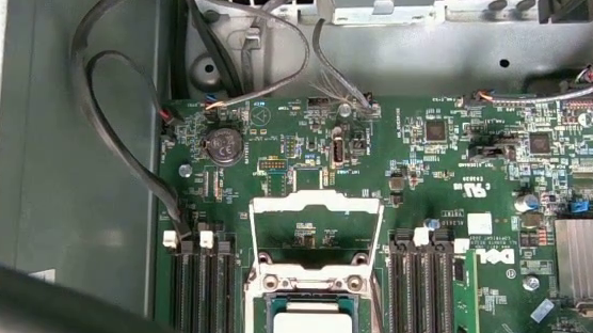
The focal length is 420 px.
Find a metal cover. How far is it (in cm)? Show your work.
Pixel: (580, 238)
Edges: (581, 220), (583, 301)
Span in pixels = sqrt((583 - 581)^2 + (301 - 220)^2) = 81 px
True span ≈ 4.3 cm
Depth = focal length * true span / span in pixels = 420 * 4.3 / 81 = 22.3 cm
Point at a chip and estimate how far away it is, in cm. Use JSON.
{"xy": [435, 128], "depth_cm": 24.1}
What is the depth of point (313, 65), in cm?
26.4
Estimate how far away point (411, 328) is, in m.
0.228
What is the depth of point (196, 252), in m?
0.232
